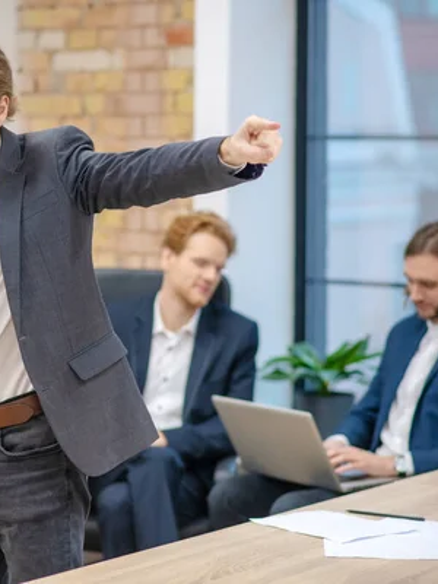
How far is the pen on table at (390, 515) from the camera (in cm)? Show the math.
Edges: (346, 511), (425, 520)
Physical span ≈ 15.1 cm
Apparent span = √((425 - 346)² + (520 - 511)²) = 80 px
Focal length ≈ 1400 px
Depth = focal length × physical span / apparent span = 1400 × 15.1 / 80 = 264.2 cm
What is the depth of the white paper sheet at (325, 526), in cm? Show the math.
Edges: (251, 521), (419, 524)
Physical span ≈ 31.1 cm
Apparent span = √((419 - 251)² + (524 - 521)²) = 168 px
Depth = focal length × physical span / apparent span = 1400 × 31.1 / 168 = 259.2 cm
